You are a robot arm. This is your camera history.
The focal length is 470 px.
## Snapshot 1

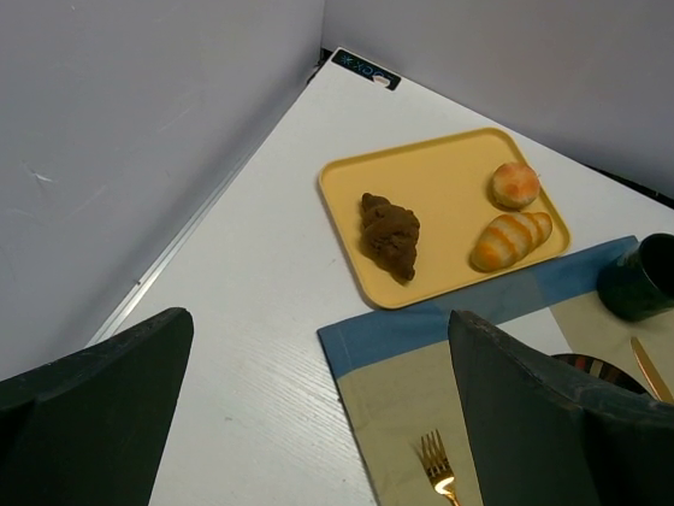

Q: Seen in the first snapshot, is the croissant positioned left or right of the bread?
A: left
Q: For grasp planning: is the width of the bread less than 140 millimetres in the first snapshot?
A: Yes
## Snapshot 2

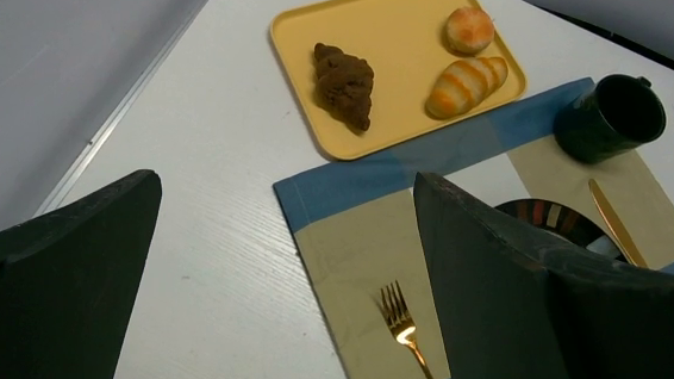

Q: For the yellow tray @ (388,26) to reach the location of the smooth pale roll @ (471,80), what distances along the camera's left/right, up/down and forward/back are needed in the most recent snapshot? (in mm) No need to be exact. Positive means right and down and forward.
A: [93, 80, -59]
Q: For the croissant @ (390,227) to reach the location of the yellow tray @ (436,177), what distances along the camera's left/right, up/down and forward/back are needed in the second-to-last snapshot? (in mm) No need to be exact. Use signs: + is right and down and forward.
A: [76, -78, 97]
